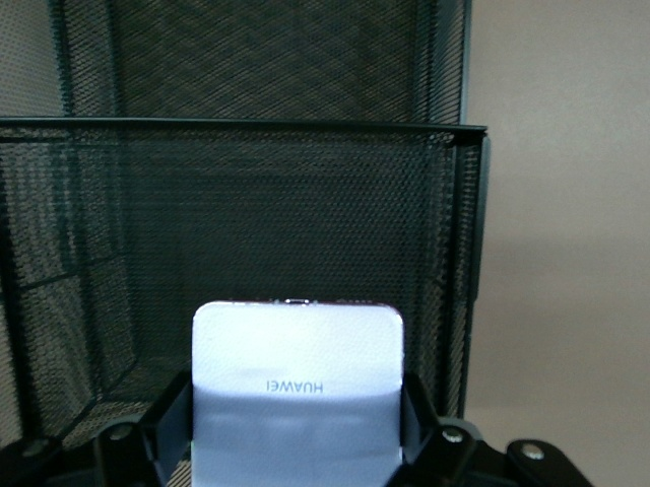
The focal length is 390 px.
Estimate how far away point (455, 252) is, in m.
0.212
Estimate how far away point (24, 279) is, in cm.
21.7
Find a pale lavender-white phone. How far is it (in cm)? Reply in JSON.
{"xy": [297, 380], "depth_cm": 14.1}
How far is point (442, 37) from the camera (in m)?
0.233
